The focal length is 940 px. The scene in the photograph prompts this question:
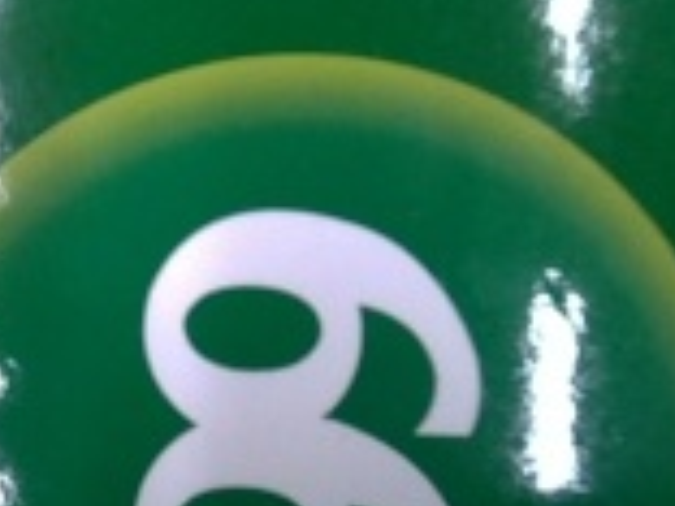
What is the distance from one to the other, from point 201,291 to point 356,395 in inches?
0.49

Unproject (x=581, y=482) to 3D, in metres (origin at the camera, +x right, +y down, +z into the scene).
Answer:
(0.016, 0.015, 0.067)

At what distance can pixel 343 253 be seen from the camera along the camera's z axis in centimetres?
6.4

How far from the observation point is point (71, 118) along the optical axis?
6.0 cm

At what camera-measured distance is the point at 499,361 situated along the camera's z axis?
66mm

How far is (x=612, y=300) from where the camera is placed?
0.221 ft

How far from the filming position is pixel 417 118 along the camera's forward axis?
0.211 feet

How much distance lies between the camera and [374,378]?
6.4 cm

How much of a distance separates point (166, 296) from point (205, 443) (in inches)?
0.40

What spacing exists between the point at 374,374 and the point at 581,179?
0.019m

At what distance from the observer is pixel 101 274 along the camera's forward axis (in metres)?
0.060

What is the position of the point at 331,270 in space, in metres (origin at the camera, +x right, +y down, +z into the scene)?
(-0.001, 0.001, 0.063)

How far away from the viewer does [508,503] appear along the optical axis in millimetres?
66

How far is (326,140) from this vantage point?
63 millimetres

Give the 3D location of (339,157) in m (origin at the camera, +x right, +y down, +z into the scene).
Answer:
(0.000, -0.006, 0.063)

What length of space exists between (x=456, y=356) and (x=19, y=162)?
0.104 feet

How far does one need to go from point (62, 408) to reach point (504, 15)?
0.039m
